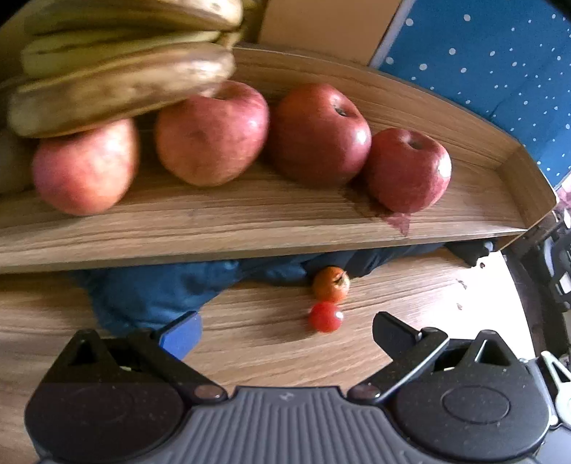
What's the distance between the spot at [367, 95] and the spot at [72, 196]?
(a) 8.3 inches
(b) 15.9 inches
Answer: a
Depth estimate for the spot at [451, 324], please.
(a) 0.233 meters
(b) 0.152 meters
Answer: a
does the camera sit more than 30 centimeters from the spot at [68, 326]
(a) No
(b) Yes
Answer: a
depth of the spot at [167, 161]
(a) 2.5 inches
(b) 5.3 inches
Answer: b
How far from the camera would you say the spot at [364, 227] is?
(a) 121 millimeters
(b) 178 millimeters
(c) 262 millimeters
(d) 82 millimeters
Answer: b
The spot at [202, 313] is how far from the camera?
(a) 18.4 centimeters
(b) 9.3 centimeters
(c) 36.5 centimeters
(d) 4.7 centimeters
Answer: a
